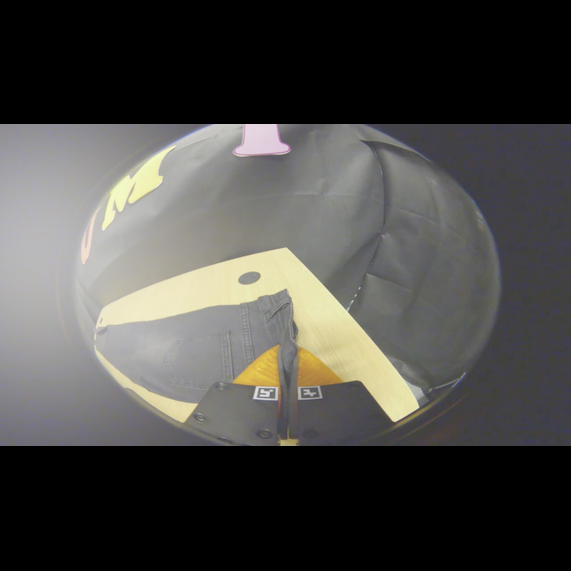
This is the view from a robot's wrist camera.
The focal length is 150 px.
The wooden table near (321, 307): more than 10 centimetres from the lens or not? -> yes
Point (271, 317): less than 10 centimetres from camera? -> no
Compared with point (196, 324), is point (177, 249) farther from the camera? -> yes
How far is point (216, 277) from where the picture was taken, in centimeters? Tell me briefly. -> Maybe 33.3 centimetres.
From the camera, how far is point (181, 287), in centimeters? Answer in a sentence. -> The depth is 31.5 centimetres.
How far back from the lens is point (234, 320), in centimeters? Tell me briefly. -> Around 21.1 centimetres.
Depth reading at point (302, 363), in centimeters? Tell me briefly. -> 10.6 centimetres from the camera.
